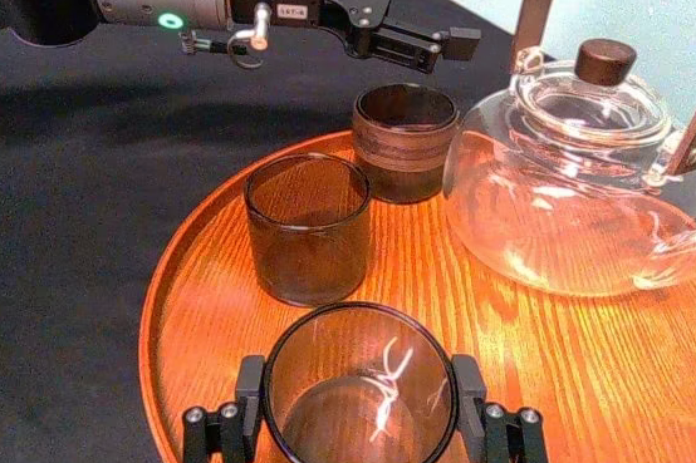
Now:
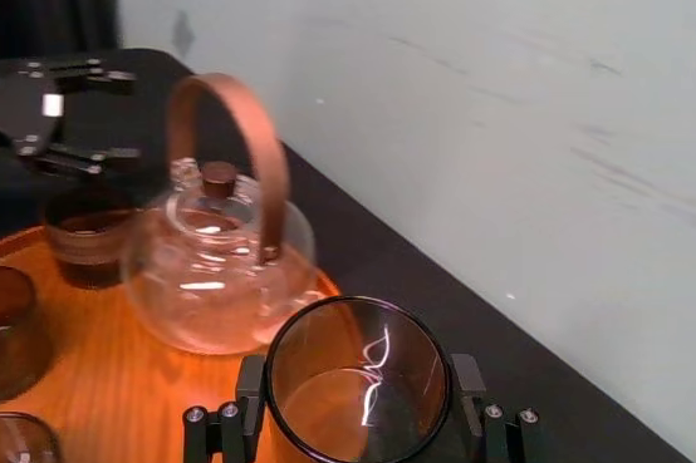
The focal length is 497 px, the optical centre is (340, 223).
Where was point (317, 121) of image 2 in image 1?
[642, 36]
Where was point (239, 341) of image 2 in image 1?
[602, 282]
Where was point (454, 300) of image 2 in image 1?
out of view
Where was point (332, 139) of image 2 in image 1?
[665, 59]
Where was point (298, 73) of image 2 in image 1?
out of view
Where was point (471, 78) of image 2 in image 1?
out of view
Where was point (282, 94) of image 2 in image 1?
[587, 9]
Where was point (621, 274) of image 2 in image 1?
out of view
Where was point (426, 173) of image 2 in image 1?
out of view
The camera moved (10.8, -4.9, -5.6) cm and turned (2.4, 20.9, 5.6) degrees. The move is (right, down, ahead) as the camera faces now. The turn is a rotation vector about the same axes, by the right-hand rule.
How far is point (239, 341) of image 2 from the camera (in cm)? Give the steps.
In image 1: (602, 282)
Lens distortion: small
Corrected for the turn = (602, 282) rotated by (-2.4, -20.9, -5.6) degrees = (406, 281)
Shift in x = 406 − 239 = 167 px
Pixels from centre = 406 − 340 = 66 px
Depth = (focal length × move right − pixels from centre × move ahead) / shift = (497 × 10.8 − 66 × (-5.6)) / 167 = (5367.6 − (-369.6)) / 167 = 5737.2 / 167 = 34.4 cm
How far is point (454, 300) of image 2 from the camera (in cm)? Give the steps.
In image 1: out of view, so can't triangulate
Estimated depth ≈ 44.3 cm
